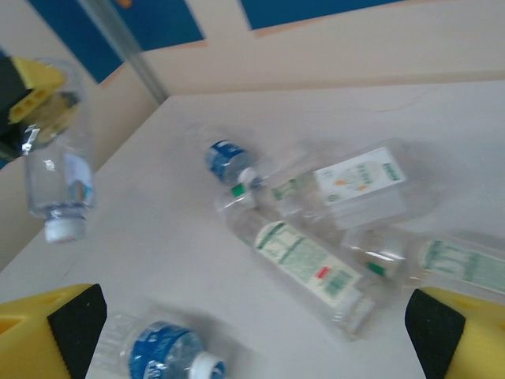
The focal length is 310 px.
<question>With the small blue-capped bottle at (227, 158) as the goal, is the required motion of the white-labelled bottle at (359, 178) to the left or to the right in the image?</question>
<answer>left</answer>
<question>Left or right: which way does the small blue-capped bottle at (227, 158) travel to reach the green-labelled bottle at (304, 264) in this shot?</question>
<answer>right</answer>
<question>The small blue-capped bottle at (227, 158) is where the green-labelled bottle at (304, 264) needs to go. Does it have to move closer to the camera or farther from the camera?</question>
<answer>farther</answer>
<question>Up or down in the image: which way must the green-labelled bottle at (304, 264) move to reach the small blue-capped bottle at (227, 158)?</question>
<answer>up</answer>
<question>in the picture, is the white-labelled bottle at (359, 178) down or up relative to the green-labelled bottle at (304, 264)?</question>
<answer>up</answer>
